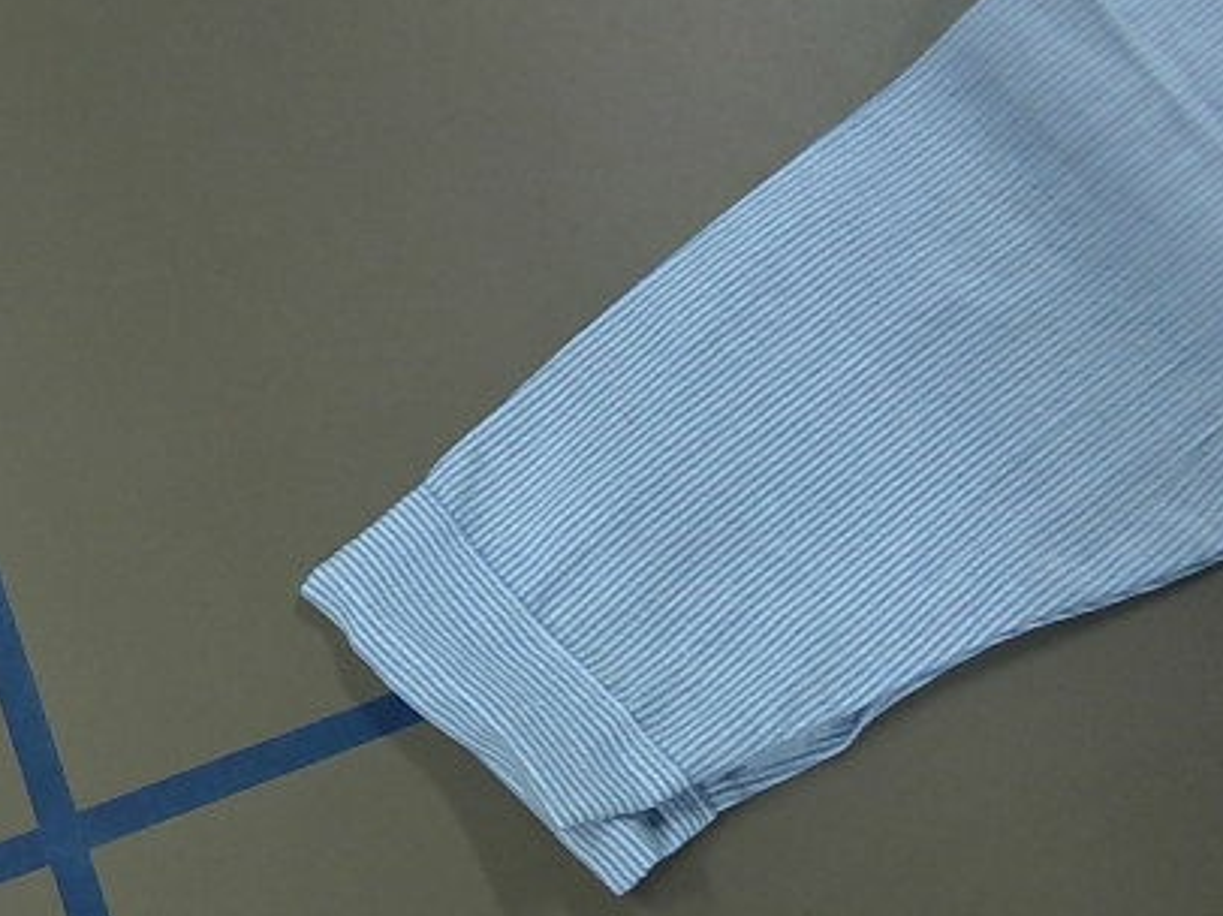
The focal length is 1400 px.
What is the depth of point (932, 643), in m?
0.361
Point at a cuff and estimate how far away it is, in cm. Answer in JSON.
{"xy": [420, 604], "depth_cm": 36.0}
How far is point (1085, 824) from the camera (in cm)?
35.3
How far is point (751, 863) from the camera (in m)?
0.351
